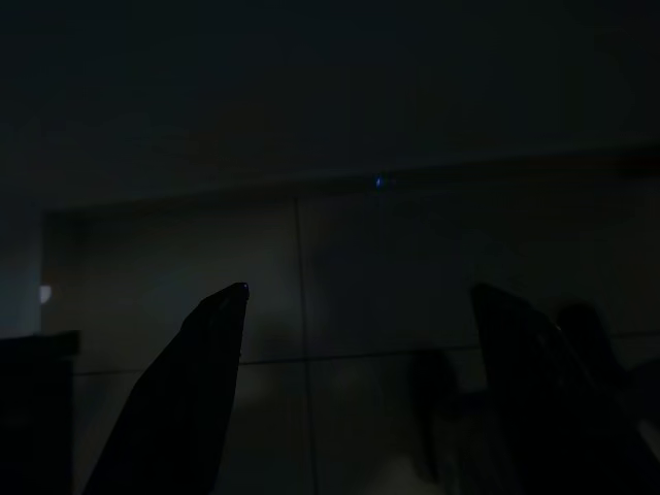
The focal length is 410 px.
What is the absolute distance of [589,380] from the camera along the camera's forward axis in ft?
0.23

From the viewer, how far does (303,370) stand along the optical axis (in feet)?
2.04

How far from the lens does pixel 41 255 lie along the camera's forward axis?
0.66 m

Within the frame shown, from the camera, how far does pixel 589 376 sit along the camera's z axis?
71 millimetres

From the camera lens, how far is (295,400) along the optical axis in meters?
0.62
